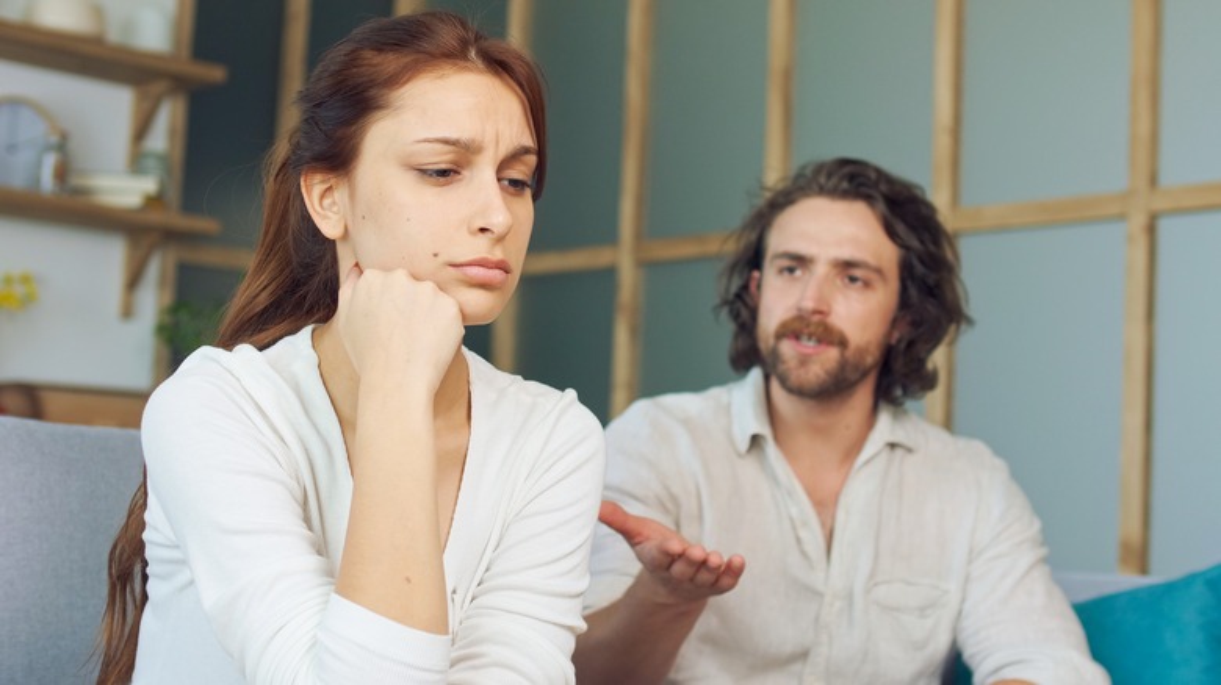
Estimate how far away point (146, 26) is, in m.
5.219
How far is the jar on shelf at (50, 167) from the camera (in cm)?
492.2
